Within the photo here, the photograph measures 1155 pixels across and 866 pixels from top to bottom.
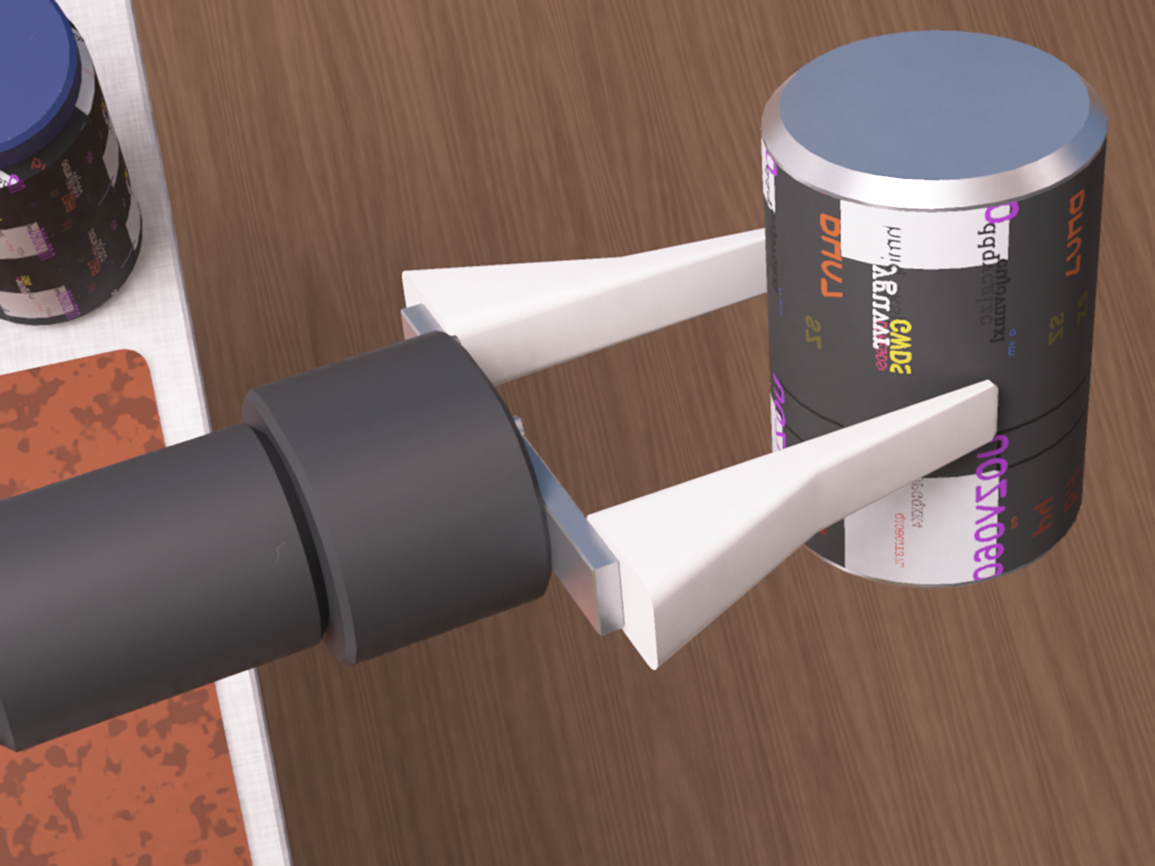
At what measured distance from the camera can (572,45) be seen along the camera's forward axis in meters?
1.849

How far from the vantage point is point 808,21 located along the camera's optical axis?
186.7cm

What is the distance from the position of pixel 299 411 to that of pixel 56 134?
317 millimetres

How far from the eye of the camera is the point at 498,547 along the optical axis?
459 millimetres

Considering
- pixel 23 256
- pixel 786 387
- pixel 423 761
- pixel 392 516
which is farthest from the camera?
pixel 423 761

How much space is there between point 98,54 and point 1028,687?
3.325 feet

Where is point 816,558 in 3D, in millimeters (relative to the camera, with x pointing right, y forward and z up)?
(182, 1722, -95)

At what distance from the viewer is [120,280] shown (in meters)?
0.863

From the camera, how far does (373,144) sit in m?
1.812

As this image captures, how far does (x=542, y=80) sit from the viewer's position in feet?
6.030

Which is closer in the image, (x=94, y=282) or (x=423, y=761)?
(x=94, y=282)

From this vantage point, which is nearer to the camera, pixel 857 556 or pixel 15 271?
pixel 857 556

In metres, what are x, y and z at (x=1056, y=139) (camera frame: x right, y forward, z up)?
(0.099, 0.471, 0.061)

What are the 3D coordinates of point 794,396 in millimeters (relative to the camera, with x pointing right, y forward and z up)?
(49, 513, 8)

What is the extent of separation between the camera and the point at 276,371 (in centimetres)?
174.8

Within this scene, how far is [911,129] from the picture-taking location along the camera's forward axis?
47.9 centimetres

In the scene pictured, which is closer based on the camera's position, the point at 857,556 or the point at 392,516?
the point at 392,516

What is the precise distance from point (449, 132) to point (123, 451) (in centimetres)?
100.2

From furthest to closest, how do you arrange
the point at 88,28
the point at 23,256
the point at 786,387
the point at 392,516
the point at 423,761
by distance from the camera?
the point at 423,761 > the point at 88,28 > the point at 23,256 > the point at 786,387 > the point at 392,516

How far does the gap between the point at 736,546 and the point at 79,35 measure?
0.403m

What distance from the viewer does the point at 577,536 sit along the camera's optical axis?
0.453 metres

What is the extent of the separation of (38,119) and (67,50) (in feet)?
0.087

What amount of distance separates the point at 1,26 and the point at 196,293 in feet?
3.375
